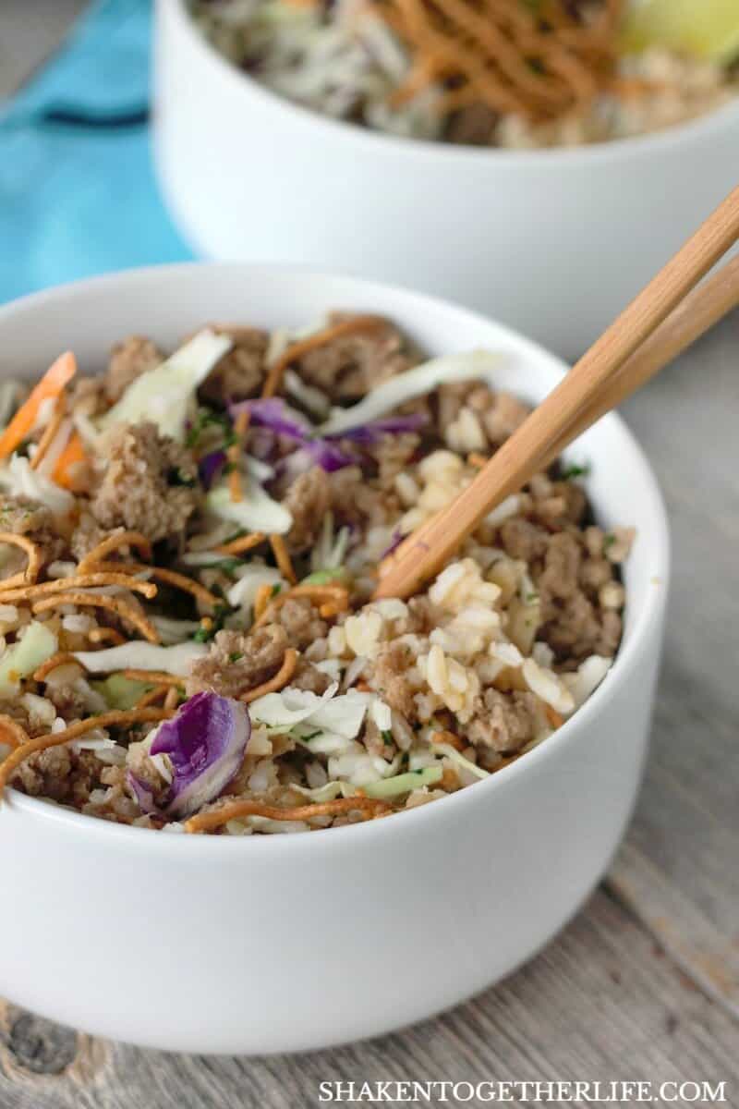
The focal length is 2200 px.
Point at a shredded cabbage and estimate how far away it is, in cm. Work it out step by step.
Location: (413, 388)
Opposite edges: (318, 428), (498, 355)
Apparent span = √((498 - 318)² + (428 - 355)²) = 194 px
True span ≈ 4.3 cm
Depth = focal length · true span / apparent span = 2200 · 4.3 / 194 = 48.8 cm
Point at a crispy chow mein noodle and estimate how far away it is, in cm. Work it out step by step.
Location: (284, 814)
Opposite edges: (185, 822), (387, 805)
Apparent span = √((387 - 185)² + (822 - 805)²) = 203 px
True span ≈ 3.7 cm
Depth = focal length · true span / apparent span = 2200 · 3.7 / 203 = 40.1 cm
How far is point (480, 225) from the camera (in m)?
0.56
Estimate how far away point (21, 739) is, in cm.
40.1
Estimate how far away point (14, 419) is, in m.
0.46
